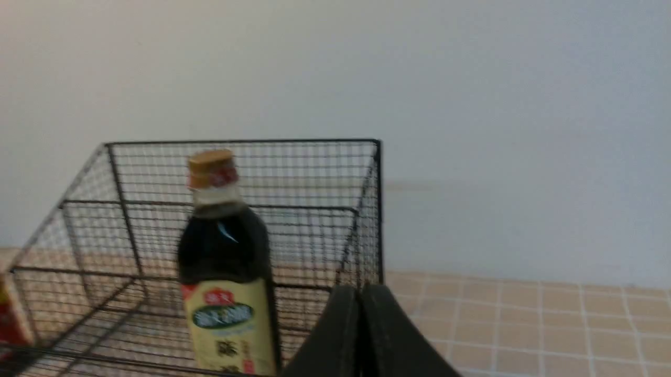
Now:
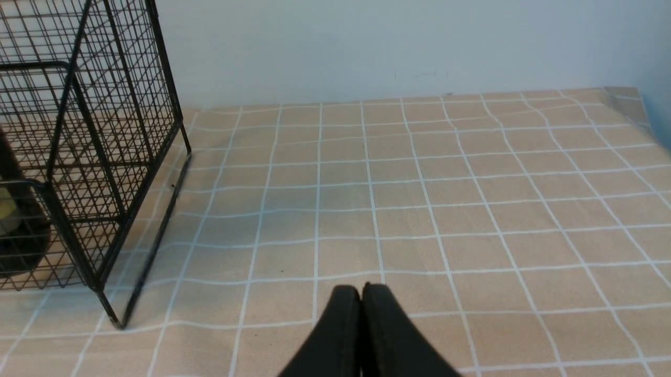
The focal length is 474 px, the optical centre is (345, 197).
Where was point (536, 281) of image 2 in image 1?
out of view
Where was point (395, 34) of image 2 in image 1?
[577, 230]
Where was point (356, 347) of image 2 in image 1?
on the gripper
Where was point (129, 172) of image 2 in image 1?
hidden
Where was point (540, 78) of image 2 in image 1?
out of view
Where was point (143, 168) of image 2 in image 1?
hidden
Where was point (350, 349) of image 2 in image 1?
on the gripper
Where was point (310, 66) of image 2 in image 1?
[492, 248]
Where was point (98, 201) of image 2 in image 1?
hidden
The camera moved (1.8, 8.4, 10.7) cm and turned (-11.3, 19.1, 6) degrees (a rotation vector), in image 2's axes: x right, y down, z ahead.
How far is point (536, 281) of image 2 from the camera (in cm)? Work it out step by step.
Match in image 1: out of view, so can't triangulate
Depth ~ 33.3 cm
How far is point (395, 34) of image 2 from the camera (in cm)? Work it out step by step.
Match in image 1: (577, 230)
Lens distortion: small
With the camera's turn undone = (577, 230) rotated by (11.3, -19.1, -6) degrees = (401, 122)
Parallax in y = 122 - 34 = 88 px
Pixels from centre = 122 - 197 = -75 px
Depth = (focal length * move down - pixels from centre * move ahead) / parallax = (474 * 8.4 - (-75) * 10.7) / 88 = (3981.6 - (-802.5)) / 88 = 4784.1 / 88 = 54.4 cm
